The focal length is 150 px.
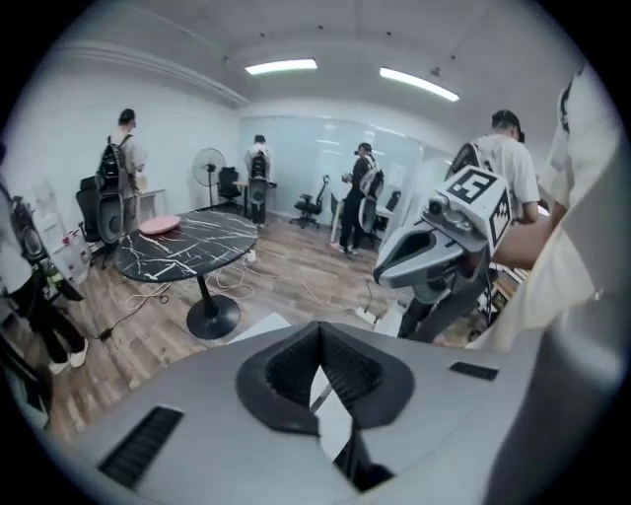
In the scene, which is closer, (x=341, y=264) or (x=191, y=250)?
(x=191, y=250)

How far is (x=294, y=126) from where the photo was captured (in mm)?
2607

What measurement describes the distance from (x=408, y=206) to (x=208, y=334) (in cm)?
381.1

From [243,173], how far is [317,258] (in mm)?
3063

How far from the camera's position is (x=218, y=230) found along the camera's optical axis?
725 mm

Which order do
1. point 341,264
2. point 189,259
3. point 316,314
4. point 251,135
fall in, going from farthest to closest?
point 251,135 > point 341,264 > point 316,314 > point 189,259

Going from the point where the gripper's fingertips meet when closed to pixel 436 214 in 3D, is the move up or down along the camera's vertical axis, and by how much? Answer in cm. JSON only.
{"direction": "up", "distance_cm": 9.7}

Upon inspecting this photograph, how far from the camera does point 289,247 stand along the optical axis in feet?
7.253

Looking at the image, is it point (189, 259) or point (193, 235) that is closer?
point (189, 259)

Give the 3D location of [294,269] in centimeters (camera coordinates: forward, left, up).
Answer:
(172.8, 27.2, -22.9)

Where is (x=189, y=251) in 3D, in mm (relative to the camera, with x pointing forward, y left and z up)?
(516, 542, -3)

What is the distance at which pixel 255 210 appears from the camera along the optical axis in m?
2.623

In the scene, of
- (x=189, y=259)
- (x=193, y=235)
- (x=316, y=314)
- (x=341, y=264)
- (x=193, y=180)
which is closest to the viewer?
(x=189, y=259)

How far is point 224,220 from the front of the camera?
0.861 m

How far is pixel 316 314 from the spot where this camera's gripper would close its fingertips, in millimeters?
1215

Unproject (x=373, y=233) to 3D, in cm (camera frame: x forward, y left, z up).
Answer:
(302.6, -118.6, 36.6)

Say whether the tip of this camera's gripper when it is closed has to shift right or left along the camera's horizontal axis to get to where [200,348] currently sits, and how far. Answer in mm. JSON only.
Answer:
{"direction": "left", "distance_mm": 793}

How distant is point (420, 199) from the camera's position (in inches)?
110.27

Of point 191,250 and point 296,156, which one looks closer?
point 191,250

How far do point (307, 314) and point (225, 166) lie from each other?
11.711 feet

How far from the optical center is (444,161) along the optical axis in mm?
2307

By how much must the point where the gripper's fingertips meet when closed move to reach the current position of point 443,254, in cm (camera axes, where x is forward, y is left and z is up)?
(1.7, -12.2, 4.9)

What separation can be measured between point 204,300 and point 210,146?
3515mm

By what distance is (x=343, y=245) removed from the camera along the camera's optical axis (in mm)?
2373

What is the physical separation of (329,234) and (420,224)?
2778 millimetres

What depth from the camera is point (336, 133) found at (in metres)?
2.542

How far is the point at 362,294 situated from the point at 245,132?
4.188 meters
